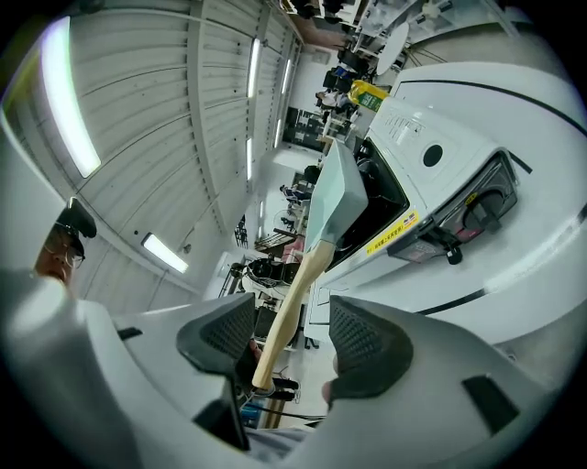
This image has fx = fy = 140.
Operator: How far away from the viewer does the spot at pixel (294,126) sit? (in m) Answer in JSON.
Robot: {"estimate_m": 4.38}
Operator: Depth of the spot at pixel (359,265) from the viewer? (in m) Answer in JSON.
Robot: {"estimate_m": 0.18}
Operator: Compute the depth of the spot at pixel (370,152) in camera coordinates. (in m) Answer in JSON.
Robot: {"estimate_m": 0.22}
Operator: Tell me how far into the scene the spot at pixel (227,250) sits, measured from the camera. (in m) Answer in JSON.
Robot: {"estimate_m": 3.96}
